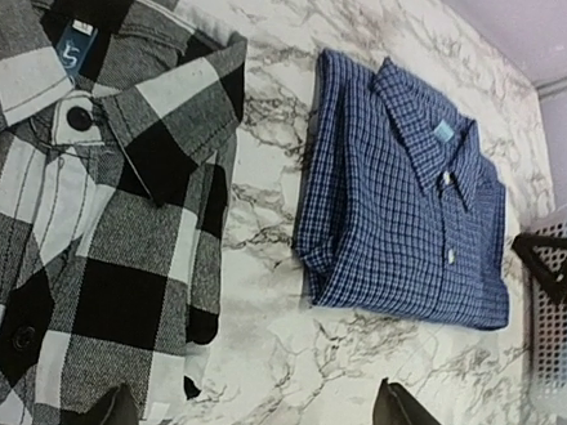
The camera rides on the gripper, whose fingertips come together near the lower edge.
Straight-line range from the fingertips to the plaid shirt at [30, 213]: 12.3 centimetres.
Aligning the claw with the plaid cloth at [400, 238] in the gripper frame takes 11.7 centimetres to the right and 9.2 centimetres down.
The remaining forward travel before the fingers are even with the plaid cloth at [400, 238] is 22.3 centimetres.
